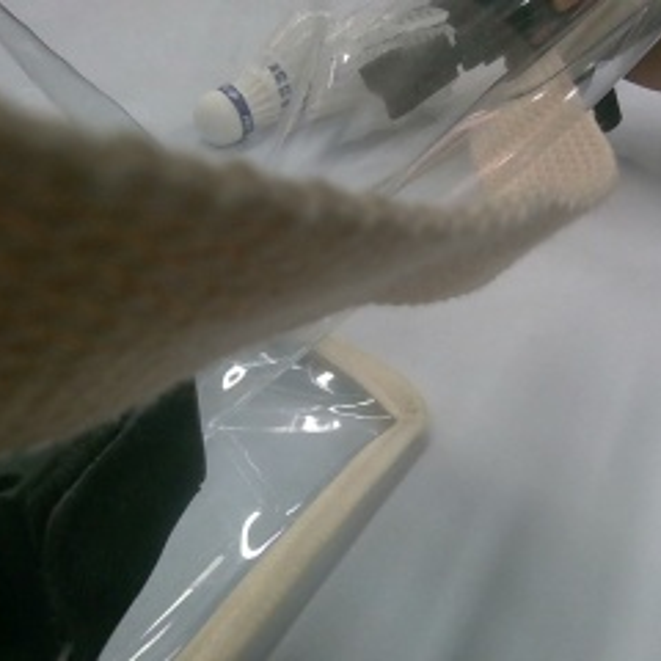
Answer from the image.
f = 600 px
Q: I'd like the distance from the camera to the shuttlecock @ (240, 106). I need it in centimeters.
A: 27.9 centimeters.
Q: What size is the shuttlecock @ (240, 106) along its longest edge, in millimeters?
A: 50 millimeters.
